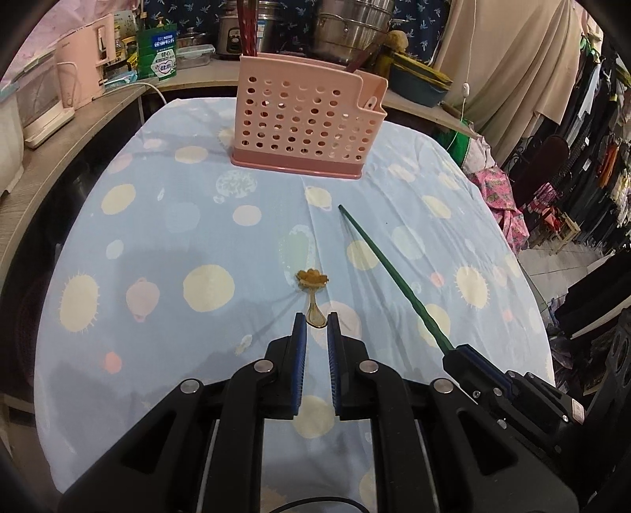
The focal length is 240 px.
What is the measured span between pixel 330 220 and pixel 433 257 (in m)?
0.135

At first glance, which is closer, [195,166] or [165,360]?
[165,360]

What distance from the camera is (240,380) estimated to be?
7.0cm

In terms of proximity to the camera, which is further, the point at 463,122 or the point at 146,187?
the point at 463,122

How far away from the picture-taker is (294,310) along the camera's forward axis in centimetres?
20.3

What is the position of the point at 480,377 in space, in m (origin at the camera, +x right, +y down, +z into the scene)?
(0.105, 0.077, 0.114)

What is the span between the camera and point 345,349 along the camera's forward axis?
0.318ft

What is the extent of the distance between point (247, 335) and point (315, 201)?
171 mm

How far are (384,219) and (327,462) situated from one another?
10.53 inches

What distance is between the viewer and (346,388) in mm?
74

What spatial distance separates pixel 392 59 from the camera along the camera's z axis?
27.27 inches

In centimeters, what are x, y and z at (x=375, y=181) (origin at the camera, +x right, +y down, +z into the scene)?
(8.6, -10.9, 33.6)

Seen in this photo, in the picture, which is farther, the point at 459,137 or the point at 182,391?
the point at 459,137

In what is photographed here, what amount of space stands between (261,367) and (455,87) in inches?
53.93

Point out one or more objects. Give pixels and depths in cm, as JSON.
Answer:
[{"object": "gold spoon", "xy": [312, 294], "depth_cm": 21.5}, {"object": "table", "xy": [166, 245], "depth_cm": 20.7}, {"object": "pink basket", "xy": [304, 118], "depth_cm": 25.0}]

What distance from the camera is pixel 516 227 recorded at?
2.438 ft

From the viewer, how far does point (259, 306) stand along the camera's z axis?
19.8cm

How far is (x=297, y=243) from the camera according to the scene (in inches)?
9.56
